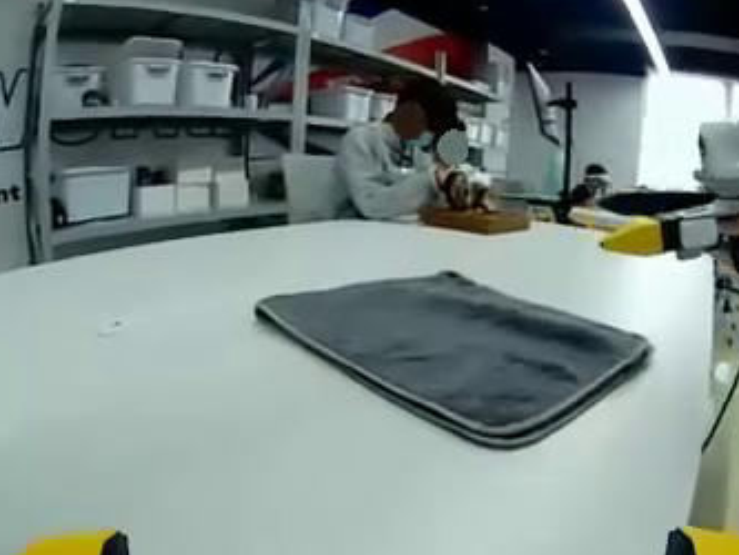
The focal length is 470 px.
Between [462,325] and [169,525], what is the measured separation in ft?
1.251

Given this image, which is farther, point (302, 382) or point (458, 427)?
point (302, 382)

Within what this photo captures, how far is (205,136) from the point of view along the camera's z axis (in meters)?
2.947

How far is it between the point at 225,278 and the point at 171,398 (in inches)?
16.75

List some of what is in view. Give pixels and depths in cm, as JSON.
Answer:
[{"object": "broad white counter", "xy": [183, 442], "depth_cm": 29.0}, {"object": "folded dark grey terry towel", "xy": [449, 349], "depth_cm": 44.6}]

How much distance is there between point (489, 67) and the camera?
15.437ft

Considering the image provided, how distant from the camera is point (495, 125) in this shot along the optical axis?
186.53 inches

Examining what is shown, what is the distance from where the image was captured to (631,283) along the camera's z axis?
86.2cm

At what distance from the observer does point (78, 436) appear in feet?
0.930

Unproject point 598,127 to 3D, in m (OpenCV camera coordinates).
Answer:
(3.054, -2.116, 5.636)

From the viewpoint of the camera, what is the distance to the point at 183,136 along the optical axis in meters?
2.819

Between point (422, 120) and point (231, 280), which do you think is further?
point (422, 120)

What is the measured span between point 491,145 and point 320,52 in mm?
2438

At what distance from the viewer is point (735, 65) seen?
4.162 meters

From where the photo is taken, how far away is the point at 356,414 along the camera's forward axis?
344 millimetres

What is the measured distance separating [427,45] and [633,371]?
16.250 feet

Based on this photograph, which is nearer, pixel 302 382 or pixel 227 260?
pixel 302 382

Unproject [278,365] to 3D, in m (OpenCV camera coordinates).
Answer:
(-0.085, 0.080, 0.426)
